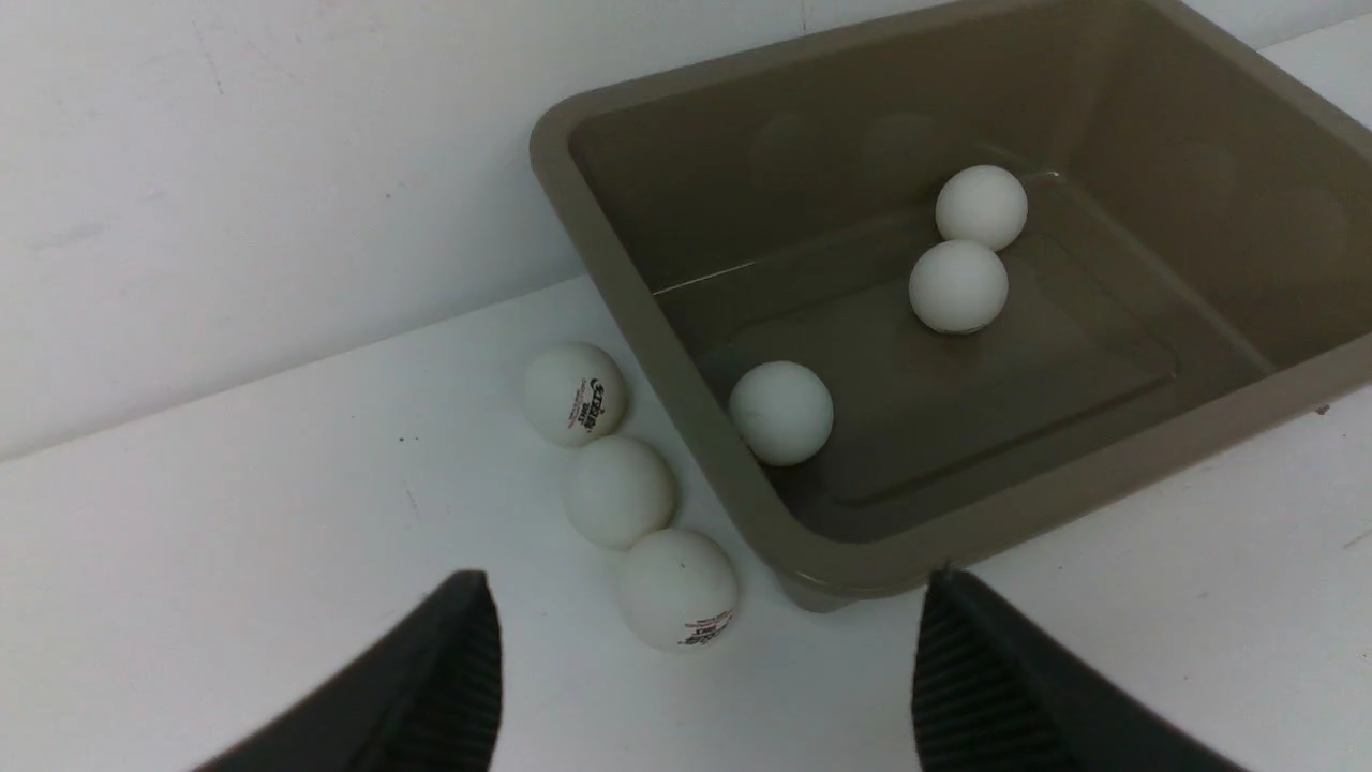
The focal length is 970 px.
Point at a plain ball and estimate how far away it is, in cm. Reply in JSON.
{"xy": [983, 199], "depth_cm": 41.5}
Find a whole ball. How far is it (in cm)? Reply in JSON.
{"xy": [622, 484], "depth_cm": 32.4}
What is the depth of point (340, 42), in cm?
31.2
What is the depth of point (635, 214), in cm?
38.2
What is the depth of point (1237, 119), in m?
0.395
